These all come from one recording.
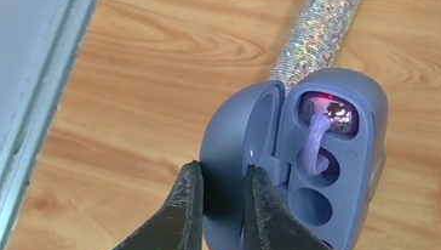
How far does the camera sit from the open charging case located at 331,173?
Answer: 14.9 centimeters.
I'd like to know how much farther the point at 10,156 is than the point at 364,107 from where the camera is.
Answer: 32.1 centimeters.
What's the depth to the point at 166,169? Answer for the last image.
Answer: 42.2 centimeters.
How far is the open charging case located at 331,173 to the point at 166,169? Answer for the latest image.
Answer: 28.4 centimeters.
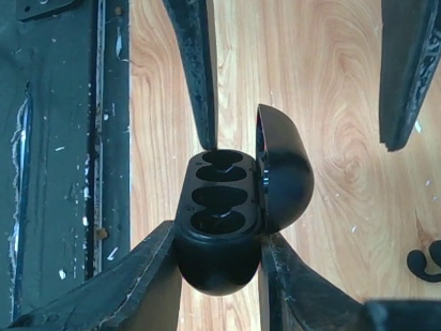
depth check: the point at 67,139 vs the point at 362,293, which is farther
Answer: The point at 67,139.
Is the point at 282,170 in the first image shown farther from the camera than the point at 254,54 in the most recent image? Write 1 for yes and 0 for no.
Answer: 0
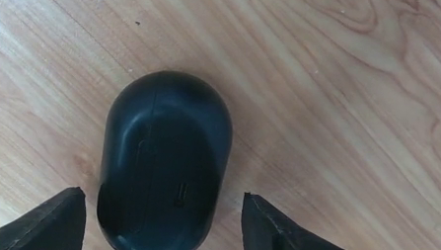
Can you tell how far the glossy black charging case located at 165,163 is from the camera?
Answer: 12.6 centimeters.
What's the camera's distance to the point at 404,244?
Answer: 16.8 centimeters.
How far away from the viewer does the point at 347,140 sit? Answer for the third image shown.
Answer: 15.1 centimeters.
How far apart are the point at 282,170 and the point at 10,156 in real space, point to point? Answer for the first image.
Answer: 36.6 centimeters.
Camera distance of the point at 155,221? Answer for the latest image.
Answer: 13.2 centimeters.
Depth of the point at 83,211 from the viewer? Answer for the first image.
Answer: 42.1 centimeters.
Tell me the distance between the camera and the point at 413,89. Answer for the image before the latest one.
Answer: 13.0 centimeters.
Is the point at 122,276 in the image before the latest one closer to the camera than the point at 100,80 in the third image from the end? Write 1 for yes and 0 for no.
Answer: 1
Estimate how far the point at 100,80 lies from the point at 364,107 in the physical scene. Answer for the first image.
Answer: 34.8 centimeters.
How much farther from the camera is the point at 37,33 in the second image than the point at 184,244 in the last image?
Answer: 30.4 centimeters.
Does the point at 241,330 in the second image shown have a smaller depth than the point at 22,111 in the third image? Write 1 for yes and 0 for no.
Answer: 0
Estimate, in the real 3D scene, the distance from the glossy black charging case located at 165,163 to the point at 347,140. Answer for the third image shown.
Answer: 6.5 centimeters.
